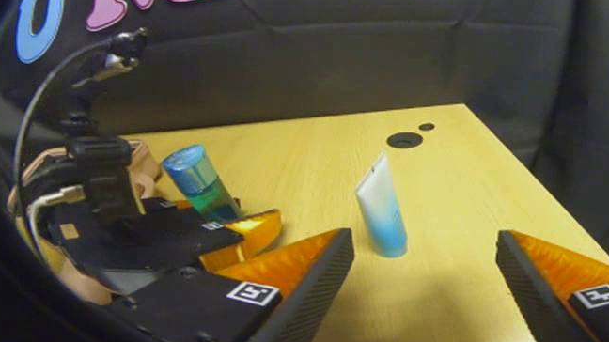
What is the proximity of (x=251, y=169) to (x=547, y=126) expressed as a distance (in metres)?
0.646

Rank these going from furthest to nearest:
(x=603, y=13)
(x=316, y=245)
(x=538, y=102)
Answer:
(x=538, y=102) → (x=603, y=13) → (x=316, y=245)

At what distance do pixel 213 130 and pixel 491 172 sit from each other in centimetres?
51.6

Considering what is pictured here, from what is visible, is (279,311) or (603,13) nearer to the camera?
(279,311)

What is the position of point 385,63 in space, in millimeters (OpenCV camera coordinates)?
(129, -208, 440)

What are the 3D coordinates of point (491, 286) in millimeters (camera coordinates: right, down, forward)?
(127, 107, 165)

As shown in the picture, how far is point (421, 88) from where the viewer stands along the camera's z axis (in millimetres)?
469

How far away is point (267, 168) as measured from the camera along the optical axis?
15.18 inches

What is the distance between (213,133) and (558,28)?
2.385 feet

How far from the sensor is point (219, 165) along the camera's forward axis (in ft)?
1.393

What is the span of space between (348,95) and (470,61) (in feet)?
0.776

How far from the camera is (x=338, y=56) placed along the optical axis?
0.443 metres

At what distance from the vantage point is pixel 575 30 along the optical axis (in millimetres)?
291

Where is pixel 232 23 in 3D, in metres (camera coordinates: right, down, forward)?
(-0.154, -0.264, 0.408)

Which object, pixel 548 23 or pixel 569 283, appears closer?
pixel 569 283

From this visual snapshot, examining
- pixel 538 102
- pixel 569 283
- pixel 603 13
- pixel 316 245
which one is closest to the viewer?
pixel 569 283

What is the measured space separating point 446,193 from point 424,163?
2.78 inches

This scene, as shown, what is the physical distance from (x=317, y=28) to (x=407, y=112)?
23.9 centimetres

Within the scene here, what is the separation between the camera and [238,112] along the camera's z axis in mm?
561

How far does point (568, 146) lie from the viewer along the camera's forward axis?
1.431ft

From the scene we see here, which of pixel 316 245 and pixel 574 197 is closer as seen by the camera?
pixel 316 245

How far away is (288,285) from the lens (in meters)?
0.101

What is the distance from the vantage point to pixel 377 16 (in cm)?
37.5
